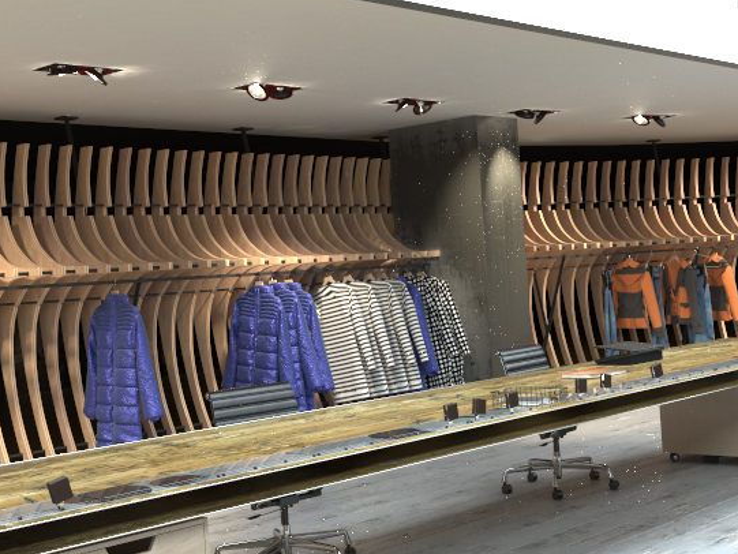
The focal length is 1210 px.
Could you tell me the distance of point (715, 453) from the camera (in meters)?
7.68

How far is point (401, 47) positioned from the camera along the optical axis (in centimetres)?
759

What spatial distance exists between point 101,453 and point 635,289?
9.54 m

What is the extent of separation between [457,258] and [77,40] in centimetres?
525

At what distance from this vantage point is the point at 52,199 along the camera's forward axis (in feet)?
55.0

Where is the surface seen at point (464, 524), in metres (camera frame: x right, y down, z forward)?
(0.51, 1.32, 6.45)

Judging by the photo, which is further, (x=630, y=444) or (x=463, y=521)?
(x=630, y=444)

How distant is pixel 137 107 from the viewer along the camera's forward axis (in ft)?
31.1

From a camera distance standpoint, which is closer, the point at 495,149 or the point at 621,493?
the point at 621,493

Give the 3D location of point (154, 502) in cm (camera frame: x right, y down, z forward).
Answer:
(-69, 73, 395)

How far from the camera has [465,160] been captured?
11223 millimetres

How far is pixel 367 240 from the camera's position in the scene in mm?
11597

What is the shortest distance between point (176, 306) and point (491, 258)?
2.95 metres

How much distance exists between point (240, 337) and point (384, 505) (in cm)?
328

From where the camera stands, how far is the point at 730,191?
2321cm

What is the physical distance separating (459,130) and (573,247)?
7.46 feet

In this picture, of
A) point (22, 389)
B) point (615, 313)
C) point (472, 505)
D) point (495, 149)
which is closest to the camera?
point (472, 505)

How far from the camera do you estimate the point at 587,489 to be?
718 centimetres

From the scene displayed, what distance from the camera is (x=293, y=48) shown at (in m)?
7.44

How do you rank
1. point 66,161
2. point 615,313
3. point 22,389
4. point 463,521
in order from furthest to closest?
point 22,389 > point 615,313 > point 66,161 > point 463,521

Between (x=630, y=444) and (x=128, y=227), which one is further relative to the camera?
(x=128, y=227)

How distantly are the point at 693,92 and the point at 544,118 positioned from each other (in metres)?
1.68

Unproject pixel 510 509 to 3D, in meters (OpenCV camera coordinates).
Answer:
(0.79, 1.30, 6.76)
